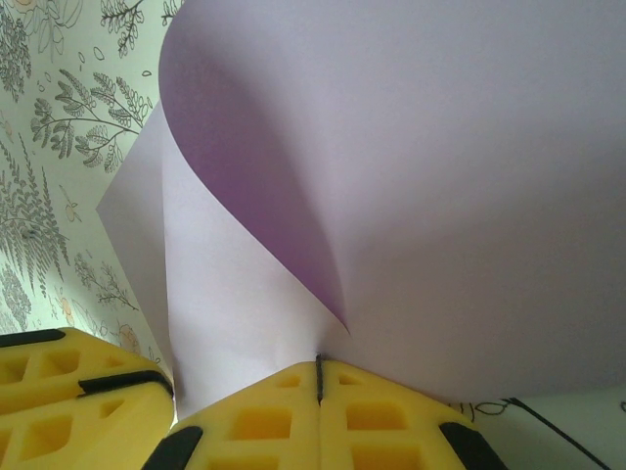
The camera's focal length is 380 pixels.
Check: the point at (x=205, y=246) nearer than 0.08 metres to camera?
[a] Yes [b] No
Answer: [b]
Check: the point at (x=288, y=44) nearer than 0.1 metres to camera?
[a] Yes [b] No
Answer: [a]
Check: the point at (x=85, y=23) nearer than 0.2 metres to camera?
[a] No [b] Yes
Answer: [b]
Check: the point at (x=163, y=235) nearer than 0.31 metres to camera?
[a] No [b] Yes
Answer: [b]
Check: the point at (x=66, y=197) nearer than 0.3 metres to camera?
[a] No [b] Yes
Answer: [b]
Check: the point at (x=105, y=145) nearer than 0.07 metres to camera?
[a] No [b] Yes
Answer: [a]
